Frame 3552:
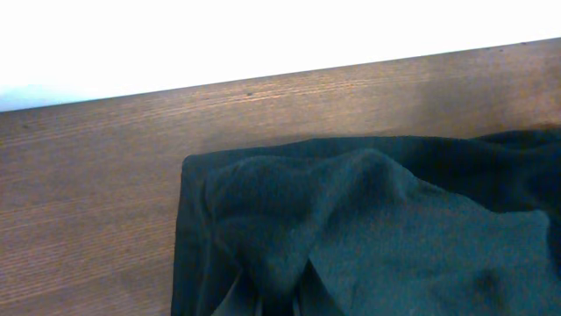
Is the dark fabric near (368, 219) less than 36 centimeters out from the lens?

yep

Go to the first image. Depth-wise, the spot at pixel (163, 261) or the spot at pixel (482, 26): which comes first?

the spot at pixel (163, 261)

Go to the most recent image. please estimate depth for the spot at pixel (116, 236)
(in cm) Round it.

~22 centimeters

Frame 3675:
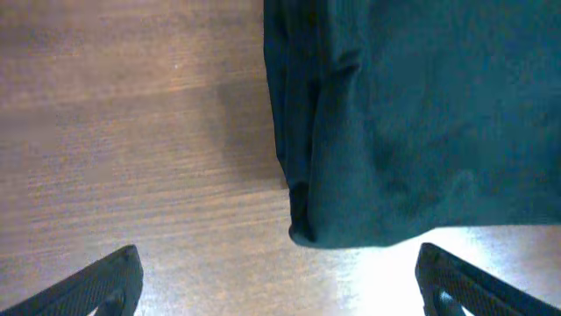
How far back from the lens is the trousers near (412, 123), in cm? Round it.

~20 centimeters

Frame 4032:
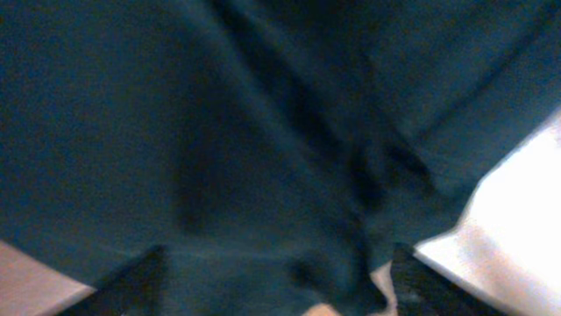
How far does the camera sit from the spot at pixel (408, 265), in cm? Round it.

~8 centimeters

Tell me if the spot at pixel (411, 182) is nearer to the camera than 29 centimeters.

yep

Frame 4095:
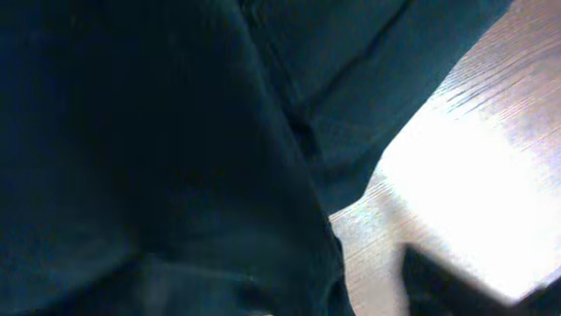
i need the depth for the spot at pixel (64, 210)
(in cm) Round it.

~17 centimeters

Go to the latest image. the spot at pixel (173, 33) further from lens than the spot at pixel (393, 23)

nope

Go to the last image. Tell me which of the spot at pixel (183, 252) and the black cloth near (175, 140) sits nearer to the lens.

the black cloth near (175, 140)

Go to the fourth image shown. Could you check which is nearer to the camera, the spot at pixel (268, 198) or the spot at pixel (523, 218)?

the spot at pixel (268, 198)

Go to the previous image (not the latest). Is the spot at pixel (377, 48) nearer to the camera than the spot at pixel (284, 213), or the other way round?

the spot at pixel (377, 48)

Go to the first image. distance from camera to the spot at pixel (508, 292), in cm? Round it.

~27 centimeters

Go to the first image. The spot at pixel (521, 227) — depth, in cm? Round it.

~28 centimeters

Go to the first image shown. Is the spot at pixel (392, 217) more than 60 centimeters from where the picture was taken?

nope

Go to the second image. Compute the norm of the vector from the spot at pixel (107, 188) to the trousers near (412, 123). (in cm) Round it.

~22 centimeters

